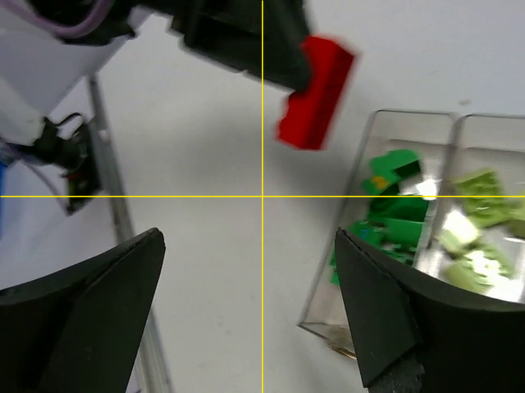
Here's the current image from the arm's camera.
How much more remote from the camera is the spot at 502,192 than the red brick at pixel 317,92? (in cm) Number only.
9.6

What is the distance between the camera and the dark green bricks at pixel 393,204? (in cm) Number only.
32.1

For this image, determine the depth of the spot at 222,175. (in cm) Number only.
49.0

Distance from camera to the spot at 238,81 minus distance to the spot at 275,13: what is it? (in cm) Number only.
35.7

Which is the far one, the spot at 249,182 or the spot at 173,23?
spot at 249,182

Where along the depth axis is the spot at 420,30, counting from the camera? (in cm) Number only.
39.6

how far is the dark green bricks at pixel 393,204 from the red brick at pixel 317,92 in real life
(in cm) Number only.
18.3

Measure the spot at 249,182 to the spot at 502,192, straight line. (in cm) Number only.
29.2

